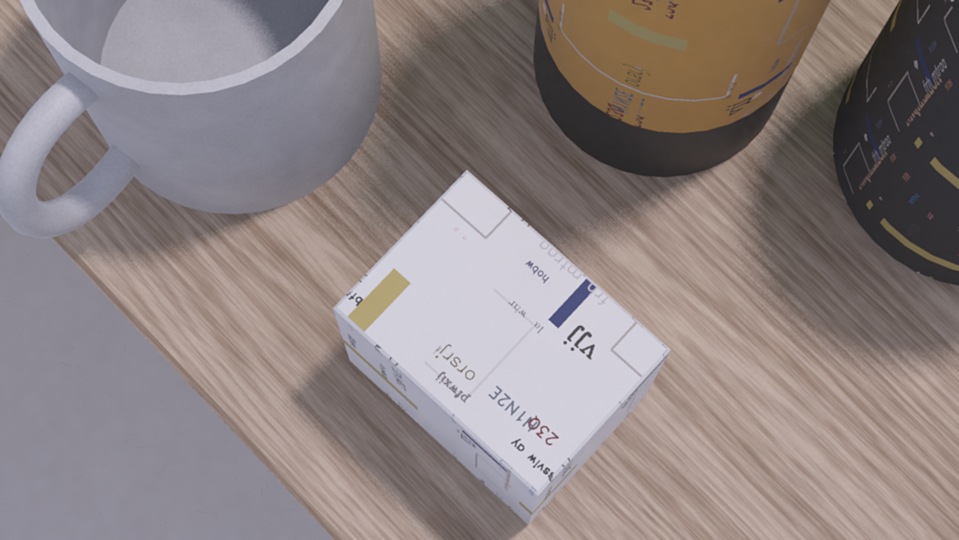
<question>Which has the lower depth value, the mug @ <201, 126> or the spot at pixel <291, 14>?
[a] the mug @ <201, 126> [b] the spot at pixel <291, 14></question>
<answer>a</answer>
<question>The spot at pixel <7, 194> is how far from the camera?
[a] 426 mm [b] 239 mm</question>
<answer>a</answer>
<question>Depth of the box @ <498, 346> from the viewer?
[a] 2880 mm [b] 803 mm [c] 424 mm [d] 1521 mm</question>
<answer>c</answer>
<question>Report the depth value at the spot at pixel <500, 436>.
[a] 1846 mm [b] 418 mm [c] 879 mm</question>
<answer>b</answer>
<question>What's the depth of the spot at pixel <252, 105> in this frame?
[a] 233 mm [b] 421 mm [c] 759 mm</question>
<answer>b</answer>
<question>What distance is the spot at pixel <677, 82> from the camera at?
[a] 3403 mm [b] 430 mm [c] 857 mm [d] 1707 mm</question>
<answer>b</answer>
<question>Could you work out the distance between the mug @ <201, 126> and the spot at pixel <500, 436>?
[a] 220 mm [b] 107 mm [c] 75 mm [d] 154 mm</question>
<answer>b</answer>
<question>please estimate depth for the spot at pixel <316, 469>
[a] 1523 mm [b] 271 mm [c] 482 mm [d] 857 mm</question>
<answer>c</answer>
